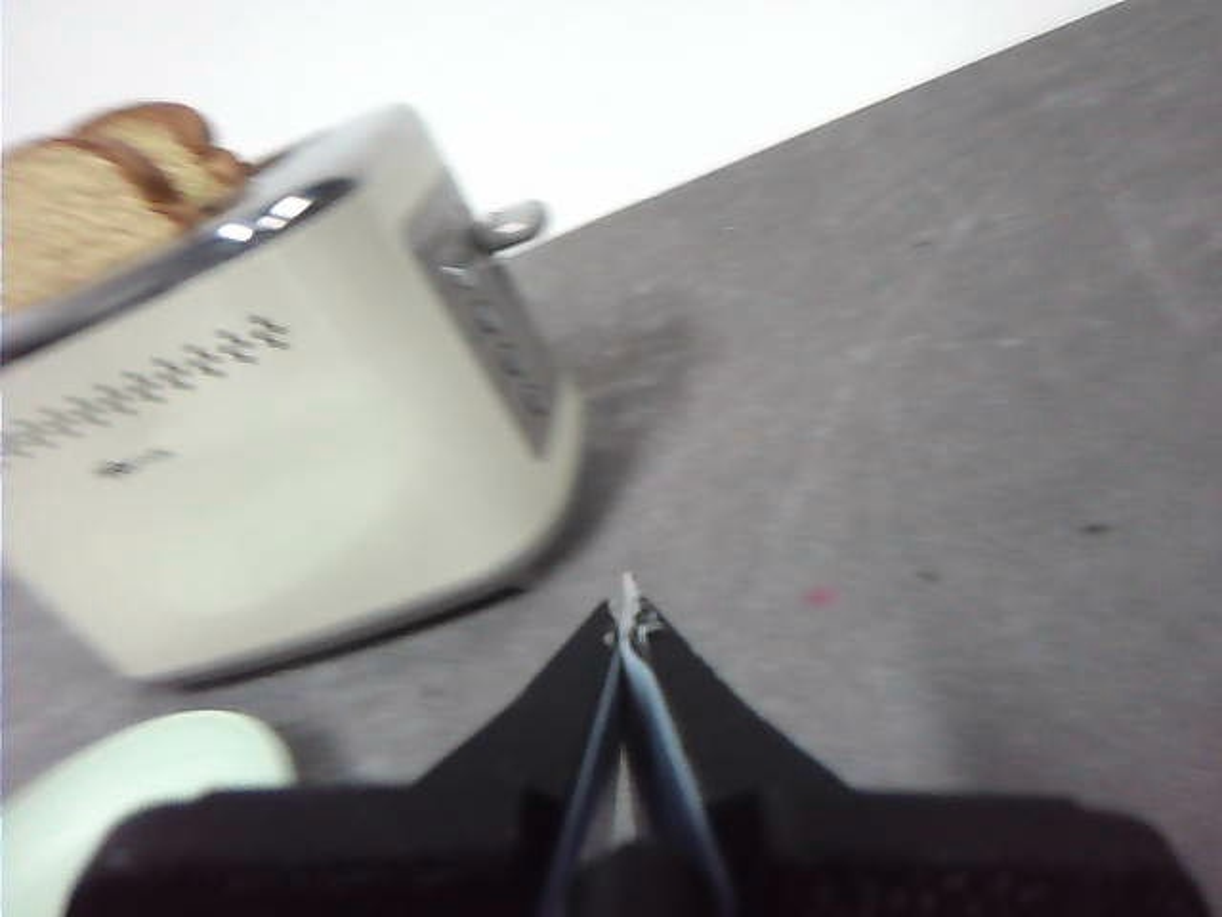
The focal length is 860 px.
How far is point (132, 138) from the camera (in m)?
0.347
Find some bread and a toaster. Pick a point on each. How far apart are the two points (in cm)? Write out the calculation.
Bread: pixel (167, 132), depth ≈ 34.6 cm
Toaster: pixel (294, 438), depth ≈ 31.8 cm
Gap across the image ≈ 13.7 cm
Depth gap = 34.6 - 31.8 = 2.8 cm
Total distance = √(gap across the image² + depth gap²) = √(13.7² + 2.8²) = 14.0 cm
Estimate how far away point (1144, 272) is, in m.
0.369
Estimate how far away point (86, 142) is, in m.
0.344
